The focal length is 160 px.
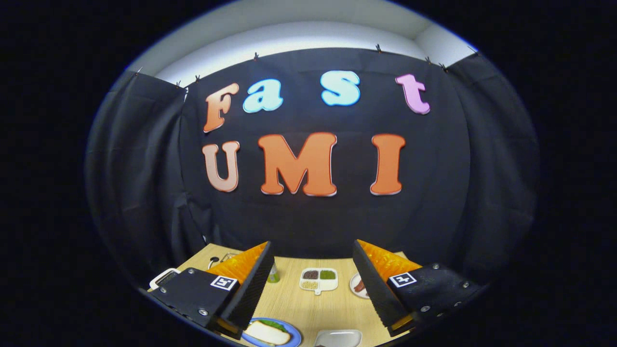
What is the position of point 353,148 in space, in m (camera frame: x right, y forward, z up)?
(0.181, 0.677, 0.160)

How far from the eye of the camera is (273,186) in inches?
30.43

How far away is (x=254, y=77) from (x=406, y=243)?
4.605 feet

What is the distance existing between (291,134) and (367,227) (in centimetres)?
64.2

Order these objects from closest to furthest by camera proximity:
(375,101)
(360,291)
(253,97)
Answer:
1. (360,291)
2. (375,101)
3. (253,97)

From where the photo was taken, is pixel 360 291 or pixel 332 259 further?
pixel 332 259

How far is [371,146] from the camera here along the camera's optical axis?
2.167ft

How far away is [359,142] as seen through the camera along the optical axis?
667mm

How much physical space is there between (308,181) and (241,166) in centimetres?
38.3

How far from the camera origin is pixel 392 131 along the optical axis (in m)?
0.636

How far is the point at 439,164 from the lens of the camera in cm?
61.0

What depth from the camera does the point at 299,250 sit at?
32.04 inches

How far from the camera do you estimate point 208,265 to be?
22.44 inches

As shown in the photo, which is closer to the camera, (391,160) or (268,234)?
(391,160)

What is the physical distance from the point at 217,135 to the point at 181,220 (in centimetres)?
78.7

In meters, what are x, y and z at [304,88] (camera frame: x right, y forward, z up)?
(-0.040, 0.666, 0.520)

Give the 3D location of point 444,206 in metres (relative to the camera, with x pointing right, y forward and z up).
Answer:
(0.724, 0.633, -0.171)

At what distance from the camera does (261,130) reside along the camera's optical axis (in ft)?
2.433

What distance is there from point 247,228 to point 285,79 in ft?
3.281

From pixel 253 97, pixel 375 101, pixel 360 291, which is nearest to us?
pixel 360 291

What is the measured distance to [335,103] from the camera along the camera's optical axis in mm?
660

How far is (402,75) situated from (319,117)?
0.566m

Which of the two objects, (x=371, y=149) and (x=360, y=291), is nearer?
(x=360, y=291)
